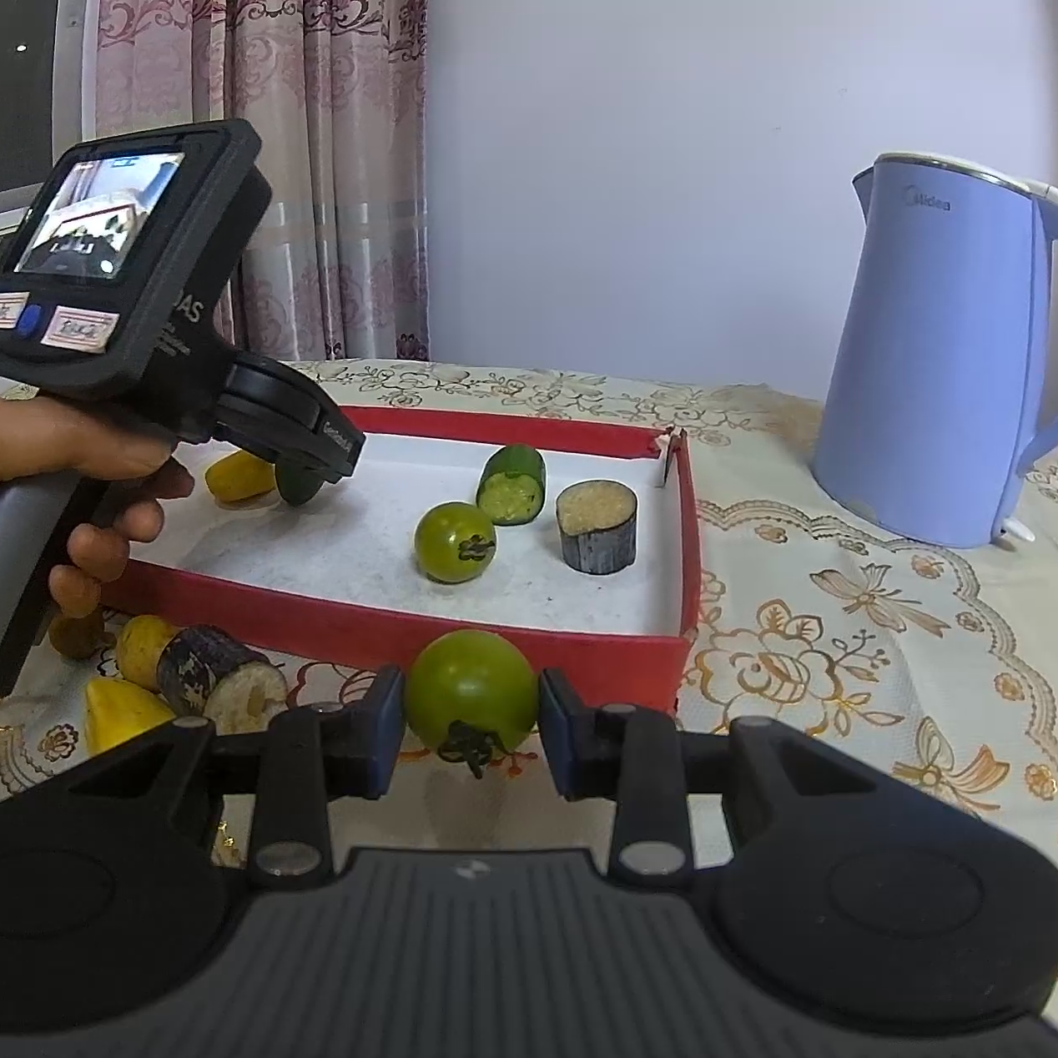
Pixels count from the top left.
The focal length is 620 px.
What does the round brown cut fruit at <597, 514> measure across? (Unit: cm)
Best guess: 3.3 centimetres.
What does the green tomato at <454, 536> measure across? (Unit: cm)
Best guess: 3.5 centimetres.
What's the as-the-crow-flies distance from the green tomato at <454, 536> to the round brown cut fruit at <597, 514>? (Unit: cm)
Close to 6.2 centimetres.
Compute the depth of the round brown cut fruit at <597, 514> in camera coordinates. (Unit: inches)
The round brown cut fruit at <597, 514> sits about 10.3 inches away.
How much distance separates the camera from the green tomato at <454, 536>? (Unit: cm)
It's 25.8 centimetres away.
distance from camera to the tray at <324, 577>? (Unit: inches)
Depth: 10.9 inches.
